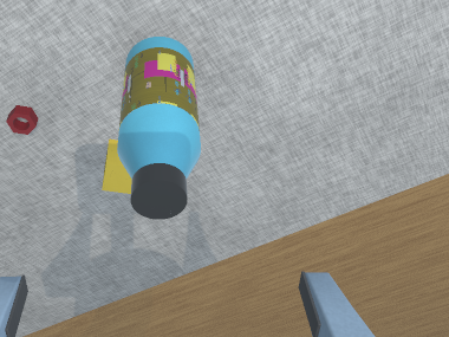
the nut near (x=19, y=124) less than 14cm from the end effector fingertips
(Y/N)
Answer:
N
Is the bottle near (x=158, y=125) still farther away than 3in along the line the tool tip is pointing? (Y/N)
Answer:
Y
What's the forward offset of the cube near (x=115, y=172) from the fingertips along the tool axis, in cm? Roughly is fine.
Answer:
Close to 23cm.
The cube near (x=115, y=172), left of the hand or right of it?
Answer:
From what I can see, left.
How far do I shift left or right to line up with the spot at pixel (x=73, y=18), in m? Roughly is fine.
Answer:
Approximately 0.06m left.
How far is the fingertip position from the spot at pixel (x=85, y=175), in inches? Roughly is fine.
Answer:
Approximately 13in.
